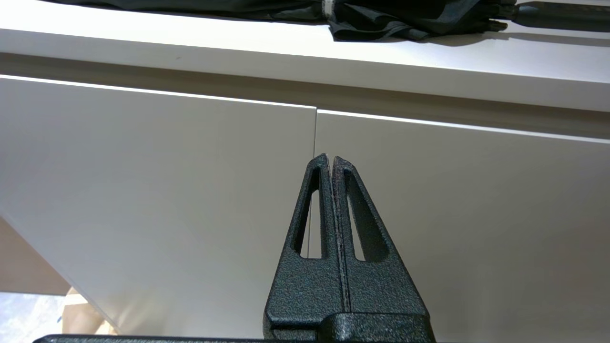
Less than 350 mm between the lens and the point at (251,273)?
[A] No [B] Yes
[A]
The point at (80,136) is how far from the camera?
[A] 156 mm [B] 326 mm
[B]
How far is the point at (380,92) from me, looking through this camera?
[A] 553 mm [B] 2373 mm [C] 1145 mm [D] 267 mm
[D]
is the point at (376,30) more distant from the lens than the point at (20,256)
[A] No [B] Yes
[A]
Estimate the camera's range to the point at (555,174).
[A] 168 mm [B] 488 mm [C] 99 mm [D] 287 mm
[D]
